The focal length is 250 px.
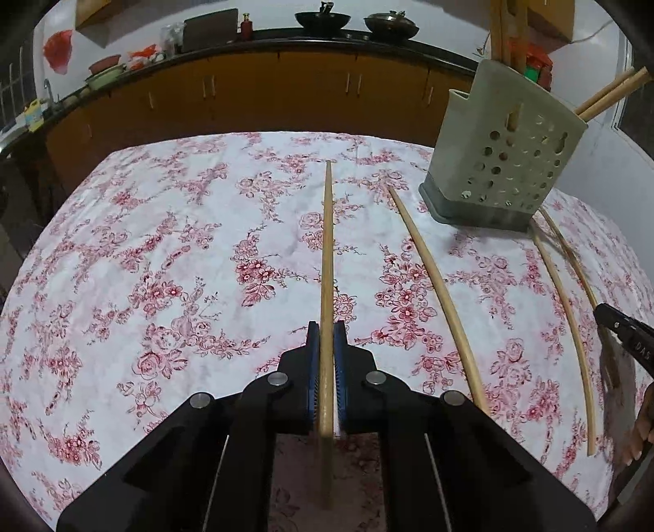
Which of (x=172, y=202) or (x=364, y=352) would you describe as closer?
(x=364, y=352)

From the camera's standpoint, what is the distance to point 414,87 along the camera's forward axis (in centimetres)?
101.7

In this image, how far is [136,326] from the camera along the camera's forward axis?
0.397ft

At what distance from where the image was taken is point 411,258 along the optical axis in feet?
0.565

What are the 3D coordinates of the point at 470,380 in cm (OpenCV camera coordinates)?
(8.2, 6.5, 11.6)

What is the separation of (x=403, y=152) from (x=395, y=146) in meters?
0.017

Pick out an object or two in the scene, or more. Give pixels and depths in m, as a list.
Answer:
- bench [122,254]: 0.155 m
- perforated holder [507,163]: 0.152 m
- chopstick [328,245]: 0.174 m

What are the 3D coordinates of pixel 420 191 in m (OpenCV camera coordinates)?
(0.093, -0.073, 0.228)

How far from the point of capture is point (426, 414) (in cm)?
6.2

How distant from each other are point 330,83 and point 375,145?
1.070 m

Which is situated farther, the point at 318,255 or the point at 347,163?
the point at 347,163

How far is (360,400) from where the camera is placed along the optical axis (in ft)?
0.219

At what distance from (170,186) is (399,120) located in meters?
1.326

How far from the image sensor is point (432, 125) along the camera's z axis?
117.8 centimetres

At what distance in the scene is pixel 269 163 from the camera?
9.59 inches

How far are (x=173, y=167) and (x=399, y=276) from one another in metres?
0.265

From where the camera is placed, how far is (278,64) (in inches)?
37.09

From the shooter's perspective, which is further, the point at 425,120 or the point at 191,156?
the point at 425,120
